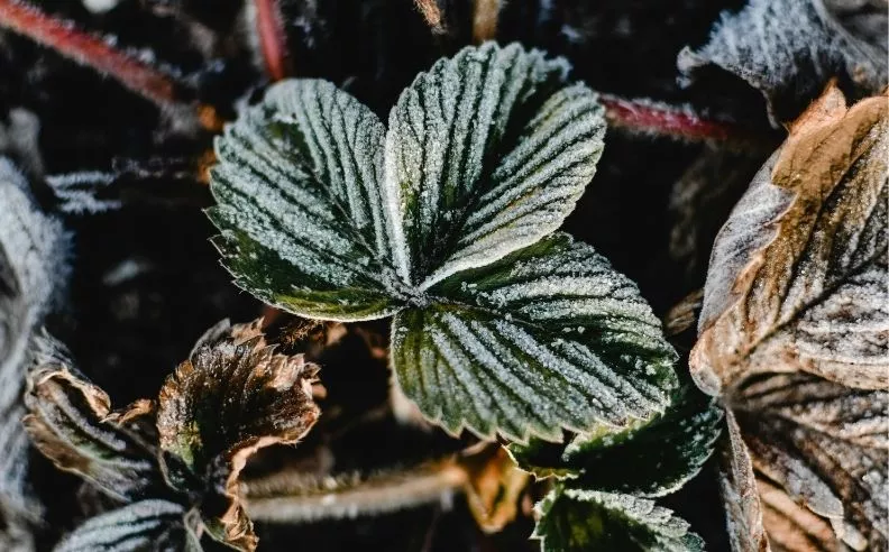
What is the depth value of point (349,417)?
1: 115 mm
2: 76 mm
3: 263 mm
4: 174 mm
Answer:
3
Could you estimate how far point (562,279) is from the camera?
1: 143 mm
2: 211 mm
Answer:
2
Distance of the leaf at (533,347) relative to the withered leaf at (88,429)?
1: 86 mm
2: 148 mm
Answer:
1
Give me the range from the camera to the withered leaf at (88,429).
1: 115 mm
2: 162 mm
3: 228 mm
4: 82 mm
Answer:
3
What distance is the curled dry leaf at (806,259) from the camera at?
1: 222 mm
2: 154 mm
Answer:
1
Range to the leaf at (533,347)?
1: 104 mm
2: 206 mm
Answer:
2
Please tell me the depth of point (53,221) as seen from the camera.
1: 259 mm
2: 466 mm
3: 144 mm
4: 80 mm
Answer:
1
